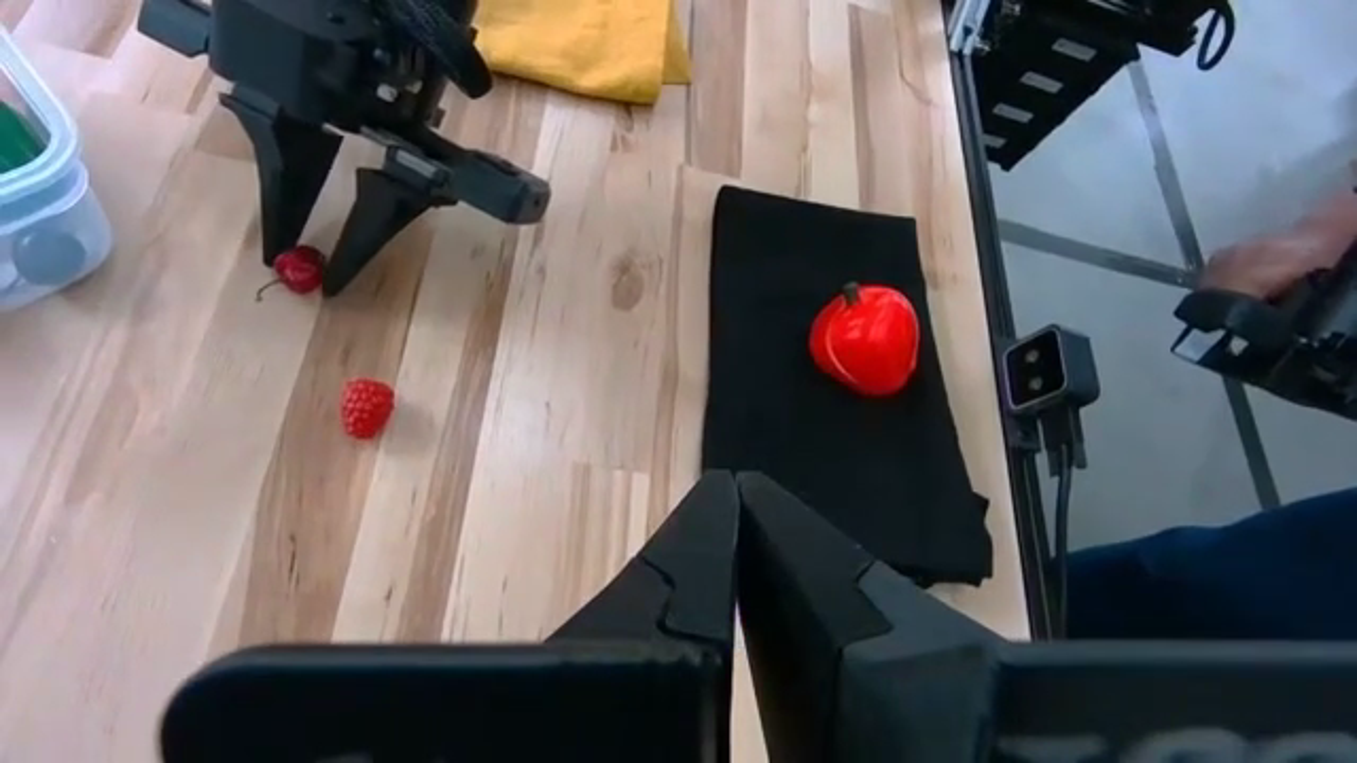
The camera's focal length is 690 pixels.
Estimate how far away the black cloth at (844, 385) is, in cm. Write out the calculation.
True size ≈ 14.0 cm
Endpoints: (710, 379), (945, 391)
Size in the image = √((945 − 710)² + (391 − 379)²) = 235 px
Depth = focal length × true size ÷ size in the image = 690 × 14.0 ÷ 235 = 41.1 cm
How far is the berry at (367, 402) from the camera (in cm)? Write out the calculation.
True size ≈ 2.6 cm
Endpoints: (367, 380), (367, 437)
Size in the image = 437 − 380 = 57 px
Depth = focal length × true size ÷ size in the image = 690 × 2.6 ÷ 57 = 31.5 cm
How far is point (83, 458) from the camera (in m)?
0.287
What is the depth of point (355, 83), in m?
0.285
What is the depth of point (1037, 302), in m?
1.794
